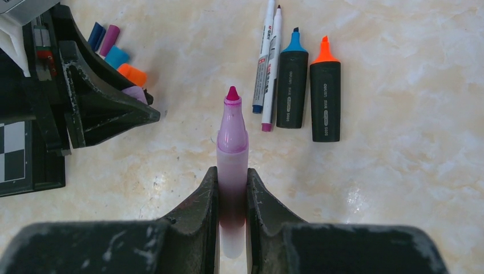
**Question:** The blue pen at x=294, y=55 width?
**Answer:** Around 27 millimetres across.

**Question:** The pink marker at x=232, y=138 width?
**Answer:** Around 13 millimetres across.

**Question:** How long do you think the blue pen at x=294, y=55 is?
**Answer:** That's around 100 millimetres.

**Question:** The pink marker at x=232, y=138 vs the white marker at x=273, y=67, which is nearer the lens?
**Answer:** That's the pink marker.

